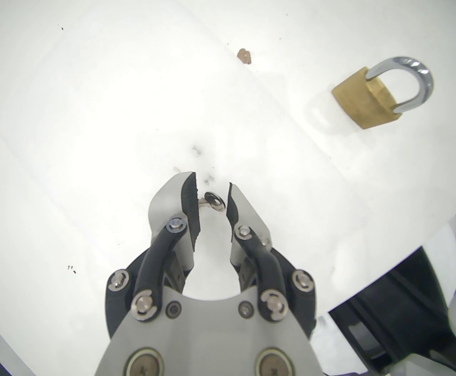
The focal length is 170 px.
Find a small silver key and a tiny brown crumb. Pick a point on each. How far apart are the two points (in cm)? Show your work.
Small silver key: pixel (214, 201), depth ≈ 14.3 cm
Tiny brown crumb: pixel (244, 56), depth ≈ 14.0 cm
Gap in the image plane ≈ 12.5 cm
Depth gap = 14.3 - 14.0 = 0.3 cm
Straight-line distance = √(gap in the image plane² + depth gap²) = √(12.5² + 0.3²) = 12.5 cm
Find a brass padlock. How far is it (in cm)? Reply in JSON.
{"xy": [367, 103], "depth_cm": 12.0}
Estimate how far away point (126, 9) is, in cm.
13.5
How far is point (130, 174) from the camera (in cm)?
15.1
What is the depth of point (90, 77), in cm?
14.2
